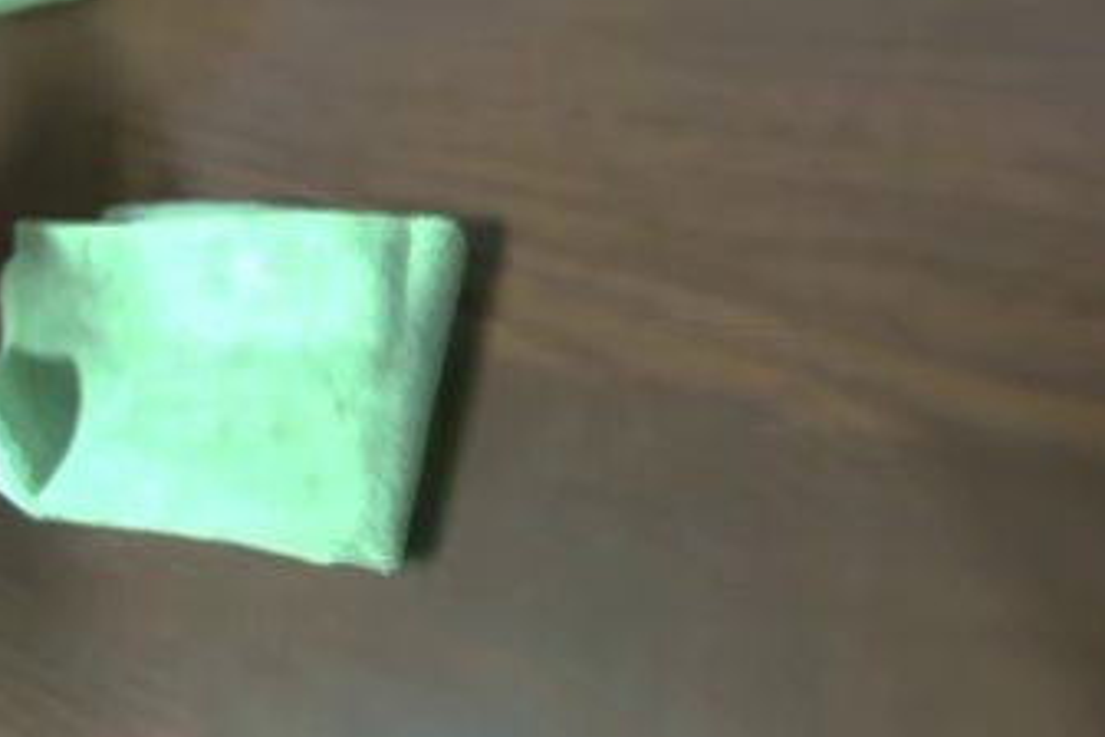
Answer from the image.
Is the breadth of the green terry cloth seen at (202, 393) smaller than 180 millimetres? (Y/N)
Y
